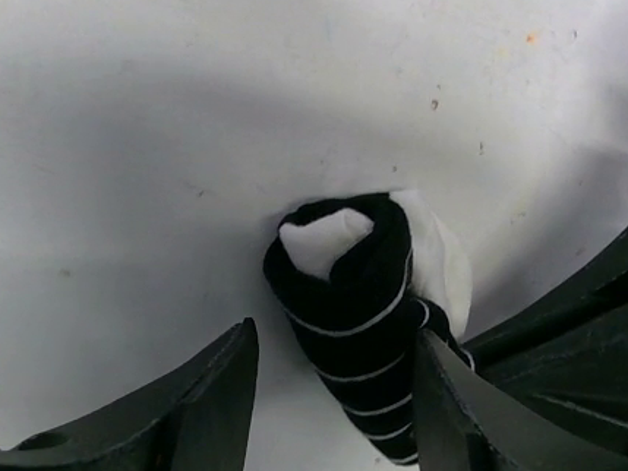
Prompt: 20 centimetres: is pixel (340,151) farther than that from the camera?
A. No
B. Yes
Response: A

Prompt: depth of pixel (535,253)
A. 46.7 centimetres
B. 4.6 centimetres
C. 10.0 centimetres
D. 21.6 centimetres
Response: D

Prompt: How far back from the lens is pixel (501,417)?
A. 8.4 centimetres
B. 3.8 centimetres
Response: A

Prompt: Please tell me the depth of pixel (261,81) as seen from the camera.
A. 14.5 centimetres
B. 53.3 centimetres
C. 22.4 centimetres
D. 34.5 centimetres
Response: A

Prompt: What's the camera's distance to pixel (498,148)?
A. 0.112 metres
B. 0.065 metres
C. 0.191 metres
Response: C

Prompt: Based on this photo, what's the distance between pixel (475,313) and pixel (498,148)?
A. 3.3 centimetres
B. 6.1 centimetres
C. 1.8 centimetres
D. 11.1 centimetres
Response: B

